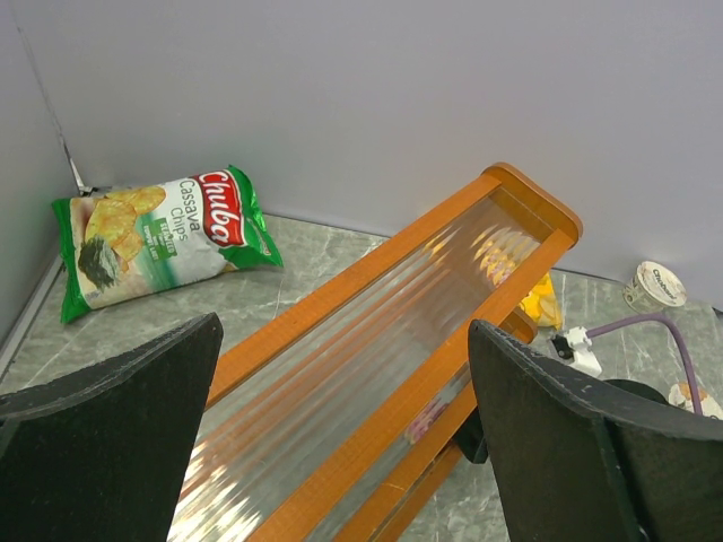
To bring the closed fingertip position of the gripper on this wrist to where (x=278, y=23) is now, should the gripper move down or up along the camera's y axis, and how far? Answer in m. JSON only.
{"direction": "up", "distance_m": 0.295}

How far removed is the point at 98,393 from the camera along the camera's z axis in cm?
8.2

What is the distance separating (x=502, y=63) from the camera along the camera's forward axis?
513 millimetres

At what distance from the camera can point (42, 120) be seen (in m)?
0.549

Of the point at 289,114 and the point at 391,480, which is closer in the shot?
the point at 391,480

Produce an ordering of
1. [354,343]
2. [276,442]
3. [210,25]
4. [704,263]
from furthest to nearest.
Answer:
[704,263] → [210,25] → [354,343] → [276,442]

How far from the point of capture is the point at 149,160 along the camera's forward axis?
2.119 feet

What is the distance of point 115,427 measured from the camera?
0.087 m

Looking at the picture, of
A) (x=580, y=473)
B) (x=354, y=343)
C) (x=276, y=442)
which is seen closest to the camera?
(x=580, y=473)

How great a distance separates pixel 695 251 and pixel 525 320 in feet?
1.589

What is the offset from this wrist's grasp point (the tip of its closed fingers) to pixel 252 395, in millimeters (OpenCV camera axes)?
(-58, 54, 112)

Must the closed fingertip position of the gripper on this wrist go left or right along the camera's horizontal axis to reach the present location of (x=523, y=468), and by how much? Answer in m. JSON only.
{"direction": "right", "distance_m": 0.042}

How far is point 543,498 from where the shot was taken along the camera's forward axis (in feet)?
0.284

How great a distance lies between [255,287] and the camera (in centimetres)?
63.1

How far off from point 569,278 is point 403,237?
570 millimetres

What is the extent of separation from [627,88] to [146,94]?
0.595 m

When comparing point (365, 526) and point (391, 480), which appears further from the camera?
point (391, 480)

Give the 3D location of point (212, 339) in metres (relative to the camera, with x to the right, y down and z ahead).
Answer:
(-0.048, 0.021, 0.144)

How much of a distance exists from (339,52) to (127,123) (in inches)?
12.13

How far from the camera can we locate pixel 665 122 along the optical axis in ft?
1.843

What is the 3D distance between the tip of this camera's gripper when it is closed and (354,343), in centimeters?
15.2

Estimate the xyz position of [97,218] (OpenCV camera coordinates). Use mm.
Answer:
(-325, -69, 542)

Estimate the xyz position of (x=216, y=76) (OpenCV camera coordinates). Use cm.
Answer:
(-17.6, -24.2, 53.6)

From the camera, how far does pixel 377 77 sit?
534mm

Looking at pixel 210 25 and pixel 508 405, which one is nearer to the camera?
pixel 508 405

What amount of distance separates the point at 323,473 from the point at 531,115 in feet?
1.684

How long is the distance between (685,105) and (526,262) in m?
0.370
